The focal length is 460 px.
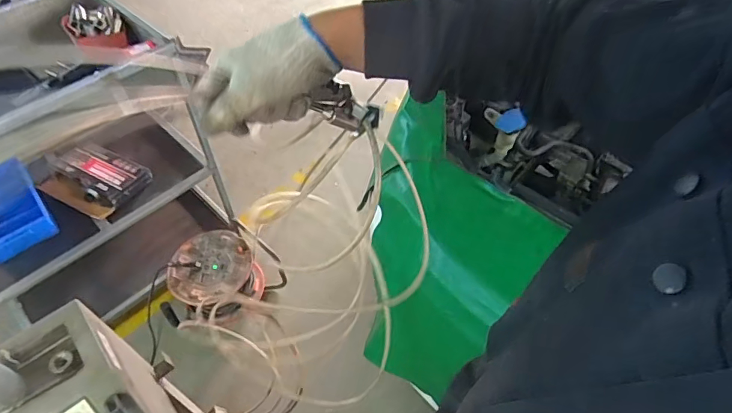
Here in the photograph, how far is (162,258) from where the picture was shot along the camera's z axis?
1.995 metres

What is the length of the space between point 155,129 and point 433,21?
142.4 centimetres

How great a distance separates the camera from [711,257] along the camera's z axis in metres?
0.239

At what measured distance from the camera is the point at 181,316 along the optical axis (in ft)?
5.699

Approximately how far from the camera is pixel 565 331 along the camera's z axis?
0.312 m

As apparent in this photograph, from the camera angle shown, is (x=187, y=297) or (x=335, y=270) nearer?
(x=187, y=297)

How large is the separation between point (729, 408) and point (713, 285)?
0.209 feet

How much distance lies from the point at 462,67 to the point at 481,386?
29.7cm

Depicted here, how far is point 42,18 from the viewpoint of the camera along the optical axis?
1440mm

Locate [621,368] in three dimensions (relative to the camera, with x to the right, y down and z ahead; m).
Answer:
(0.137, 0.087, 0.247)

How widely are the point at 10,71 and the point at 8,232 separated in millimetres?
517

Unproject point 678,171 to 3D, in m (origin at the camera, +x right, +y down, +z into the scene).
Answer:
(0.200, -0.022, 0.294)

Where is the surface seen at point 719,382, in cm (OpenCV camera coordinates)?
(15.1, 7.5, 19.7)

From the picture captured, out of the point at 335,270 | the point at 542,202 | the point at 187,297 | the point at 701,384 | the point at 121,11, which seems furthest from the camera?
the point at 335,270

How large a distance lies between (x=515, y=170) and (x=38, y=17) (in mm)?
1537

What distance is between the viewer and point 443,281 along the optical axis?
1.008 meters

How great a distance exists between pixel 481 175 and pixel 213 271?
1.066 metres

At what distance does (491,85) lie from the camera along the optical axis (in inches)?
18.15

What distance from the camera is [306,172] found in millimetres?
2219

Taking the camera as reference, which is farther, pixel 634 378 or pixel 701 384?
pixel 634 378

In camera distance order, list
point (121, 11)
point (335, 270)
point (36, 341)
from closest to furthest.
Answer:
1. point (36, 341)
2. point (121, 11)
3. point (335, 270)

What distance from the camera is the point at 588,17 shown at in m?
0.381

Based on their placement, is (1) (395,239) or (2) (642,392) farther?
(1) (395,239)
